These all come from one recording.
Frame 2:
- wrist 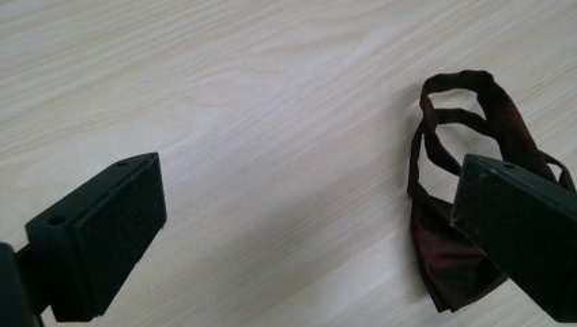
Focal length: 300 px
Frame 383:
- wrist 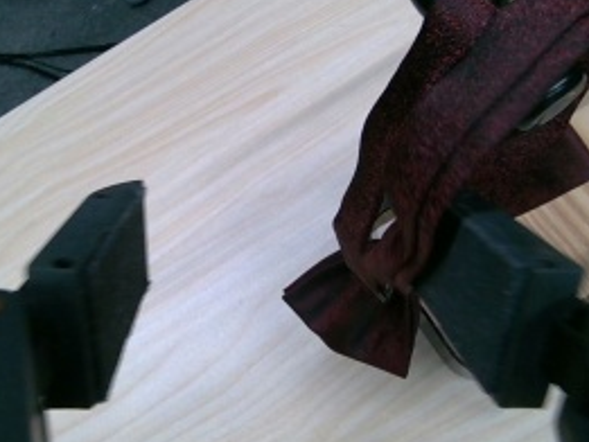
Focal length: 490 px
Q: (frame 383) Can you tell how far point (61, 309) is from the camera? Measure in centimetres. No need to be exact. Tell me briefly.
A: Close to 7 cm.
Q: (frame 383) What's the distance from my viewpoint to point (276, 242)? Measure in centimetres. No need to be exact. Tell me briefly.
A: I'd say 28 cm.
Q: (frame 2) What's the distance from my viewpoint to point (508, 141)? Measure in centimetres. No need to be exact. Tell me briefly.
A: Maybe 15 cm.
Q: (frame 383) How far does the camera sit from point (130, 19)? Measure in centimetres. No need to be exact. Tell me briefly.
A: 121 cm.
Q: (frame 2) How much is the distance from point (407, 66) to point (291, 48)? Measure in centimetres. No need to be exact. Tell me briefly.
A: I'd say 8 cm.
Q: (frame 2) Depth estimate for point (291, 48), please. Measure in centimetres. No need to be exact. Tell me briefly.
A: About 19 cm.
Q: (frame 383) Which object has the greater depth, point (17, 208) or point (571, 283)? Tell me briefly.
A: I think point (17, 208).
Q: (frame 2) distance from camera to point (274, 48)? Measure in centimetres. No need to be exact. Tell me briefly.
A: Roughly 19 cm.
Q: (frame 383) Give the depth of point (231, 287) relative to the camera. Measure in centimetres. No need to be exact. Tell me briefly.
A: That's 28 cm.
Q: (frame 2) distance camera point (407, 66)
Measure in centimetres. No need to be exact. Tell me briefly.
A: 19 cm from the camera.
